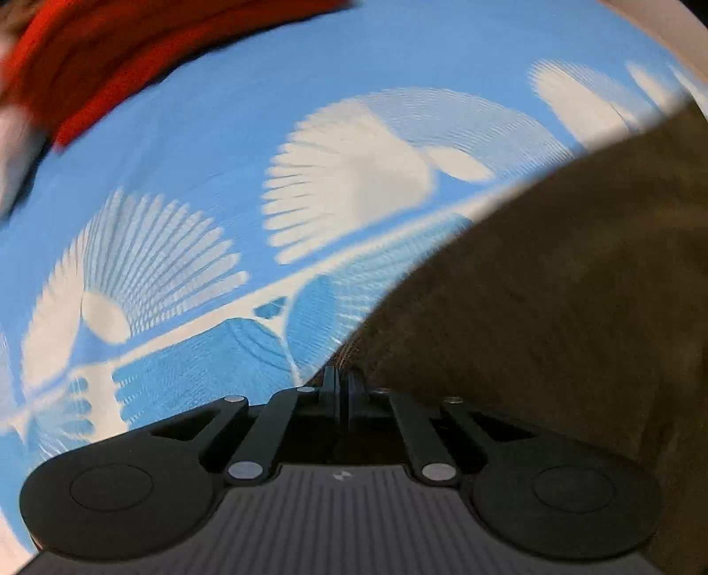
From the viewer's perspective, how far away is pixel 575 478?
0.049 meters

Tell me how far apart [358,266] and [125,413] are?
7.48 inches

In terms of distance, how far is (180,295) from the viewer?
0.212 meters

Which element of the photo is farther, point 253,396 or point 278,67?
point 278,67

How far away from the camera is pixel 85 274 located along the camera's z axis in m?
0.232

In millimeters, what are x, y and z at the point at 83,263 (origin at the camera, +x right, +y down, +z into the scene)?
(-245, -30, 238)

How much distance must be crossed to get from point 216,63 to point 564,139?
0.452 metres

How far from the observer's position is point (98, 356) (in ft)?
0.653

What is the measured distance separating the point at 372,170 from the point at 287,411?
0.199m

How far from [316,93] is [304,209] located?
16.0 cm

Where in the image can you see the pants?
(552, 288)

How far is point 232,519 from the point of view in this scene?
45mm

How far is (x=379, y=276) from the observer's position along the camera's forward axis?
202mm

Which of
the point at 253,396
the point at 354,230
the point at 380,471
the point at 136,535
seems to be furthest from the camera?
the point at 354,230

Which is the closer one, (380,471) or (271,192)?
(380,471)

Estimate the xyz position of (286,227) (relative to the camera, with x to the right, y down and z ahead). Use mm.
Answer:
(-40, -48, 225)

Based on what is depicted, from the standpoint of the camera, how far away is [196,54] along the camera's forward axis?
0.383 meters

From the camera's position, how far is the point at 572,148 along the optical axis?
0.234m
